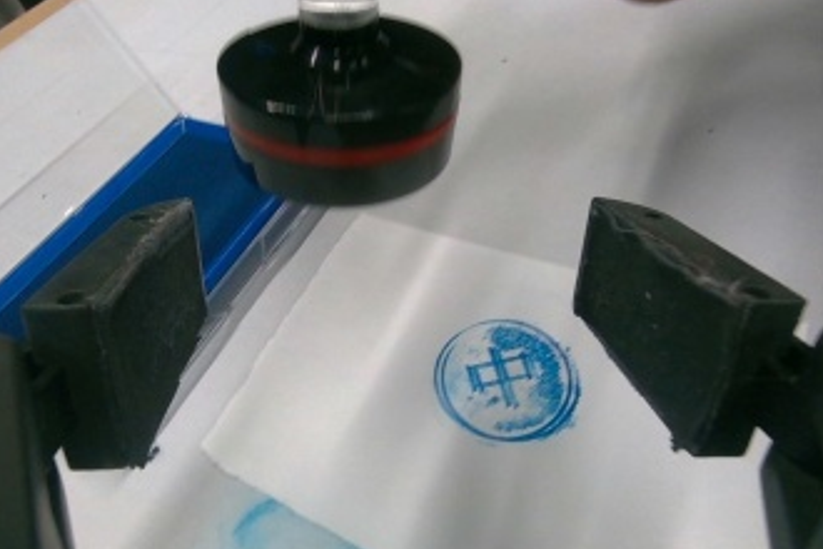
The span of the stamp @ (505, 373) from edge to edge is 4.1 cm.
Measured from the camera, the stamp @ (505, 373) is 16.1 cm away.
